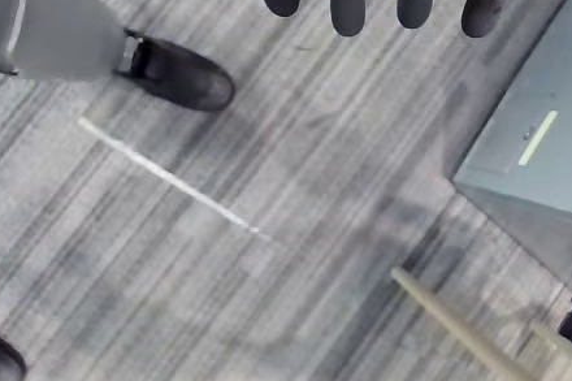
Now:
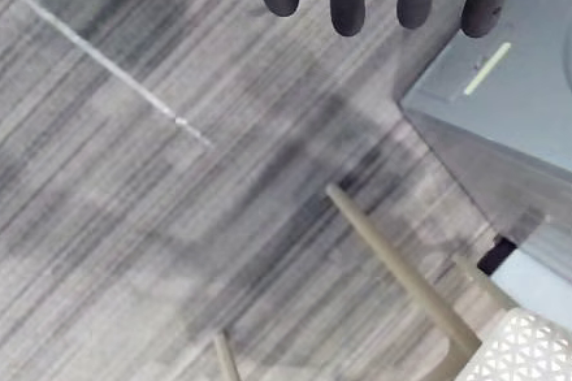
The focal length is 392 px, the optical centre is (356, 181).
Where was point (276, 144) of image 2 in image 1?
[340, 237]
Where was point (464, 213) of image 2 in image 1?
[535, 278]
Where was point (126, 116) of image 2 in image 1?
[207, 234]
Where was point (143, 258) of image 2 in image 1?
[226, 367]
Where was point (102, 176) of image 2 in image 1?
[187, 292]
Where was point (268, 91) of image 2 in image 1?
[328, 190]
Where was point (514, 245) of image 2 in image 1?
out of view
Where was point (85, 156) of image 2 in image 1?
[172, 276]
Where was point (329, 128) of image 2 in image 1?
[387, 214]
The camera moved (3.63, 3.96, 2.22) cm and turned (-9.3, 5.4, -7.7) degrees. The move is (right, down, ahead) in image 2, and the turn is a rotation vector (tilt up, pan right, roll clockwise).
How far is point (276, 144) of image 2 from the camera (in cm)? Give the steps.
Match in image 1: (340, 237)
Lens distortion: small
Without the rotation = (340, 237) rotated by (9.3, -5.4, 7.7) degrees = (300, 168)
Disparity in x = 300 - 276 = 24 px
Pixels from centre = 300 - 356 = -56 px
Depth = (focal length · move right - pixels from centre · move ahead) / disparity = (392 · 3.63 - (-56) · 2.22) / 24 = (1422.96 - (-124.32)) / 24 = 1547.28 / 24 = 64.5 cm
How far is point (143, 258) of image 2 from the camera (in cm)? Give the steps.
Match in image 1: (226, 367)
Lens distortion: small
Without the rotation = (226, 367) rotated by (9.3, -5.4, 7.7) degrees = (173, 279)
Disparity in x = 173 - 143 = 30 px
Pixels from centre = 173 - 356 = -183 px
Depth = (focal length · move right - pixels from centre · move ahead) / disparity = (392 · 3.63 - (-183) · 2.22) / 30 = (1422.96 - (-406.26)) / 30 = 1829.22 / 30 = 61.0 cm
